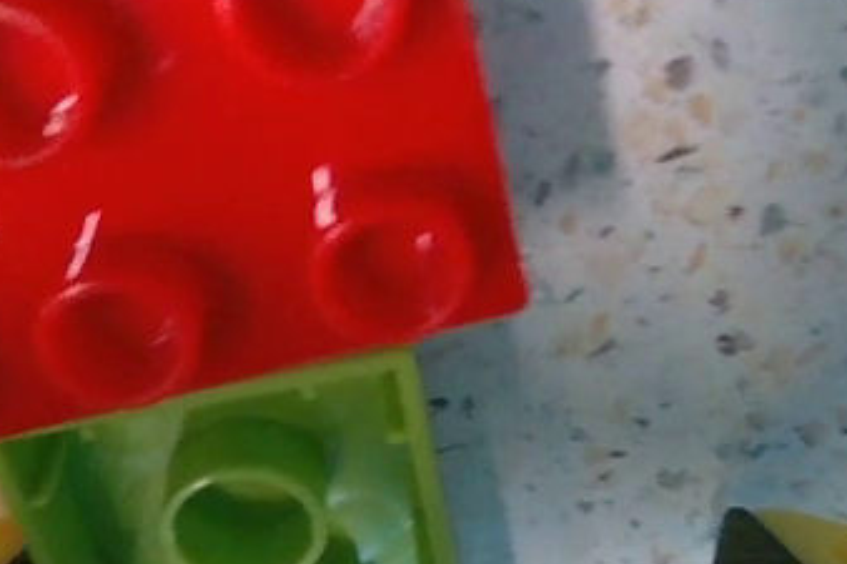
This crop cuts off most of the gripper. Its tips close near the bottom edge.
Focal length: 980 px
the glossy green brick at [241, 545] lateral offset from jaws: Left: 0.013 m.
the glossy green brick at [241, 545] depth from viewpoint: 0.080 m.
